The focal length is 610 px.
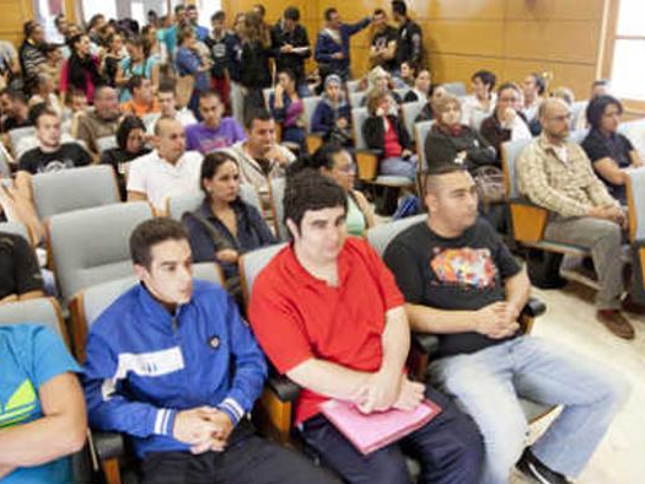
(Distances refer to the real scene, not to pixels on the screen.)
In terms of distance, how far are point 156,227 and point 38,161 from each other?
2498 mm

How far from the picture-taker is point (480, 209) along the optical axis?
13.0 feet

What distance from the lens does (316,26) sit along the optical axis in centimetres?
1158

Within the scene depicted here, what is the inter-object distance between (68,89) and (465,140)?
441 cm

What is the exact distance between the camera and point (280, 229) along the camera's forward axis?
317 centimetres

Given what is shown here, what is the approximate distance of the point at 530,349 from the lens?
7.07ft

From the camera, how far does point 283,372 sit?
1887mm

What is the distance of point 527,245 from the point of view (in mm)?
3771

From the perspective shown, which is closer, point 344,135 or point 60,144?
point 60,144

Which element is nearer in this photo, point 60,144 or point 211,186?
point 211,186

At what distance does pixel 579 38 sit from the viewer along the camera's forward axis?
6.18 meters

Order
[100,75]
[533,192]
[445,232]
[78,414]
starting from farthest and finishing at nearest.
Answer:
[100,75], [533,192], [445,232], [78,414]

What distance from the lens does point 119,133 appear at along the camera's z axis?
430 centimetres

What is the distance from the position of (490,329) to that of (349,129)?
3.75 meters

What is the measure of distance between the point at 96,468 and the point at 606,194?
3.11 metres

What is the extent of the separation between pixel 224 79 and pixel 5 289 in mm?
6137

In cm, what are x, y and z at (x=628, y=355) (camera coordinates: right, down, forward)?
(161, 60, 305)

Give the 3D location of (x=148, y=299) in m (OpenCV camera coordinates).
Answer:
(-0.49, 0.17, 1.85)

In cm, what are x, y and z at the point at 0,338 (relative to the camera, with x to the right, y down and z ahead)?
(-84, 25, 175)

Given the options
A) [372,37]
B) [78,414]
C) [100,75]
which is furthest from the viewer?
[372,37]

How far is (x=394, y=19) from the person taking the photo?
867 cm

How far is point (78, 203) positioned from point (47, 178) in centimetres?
18

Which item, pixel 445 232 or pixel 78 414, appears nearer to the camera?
pixel 78 414
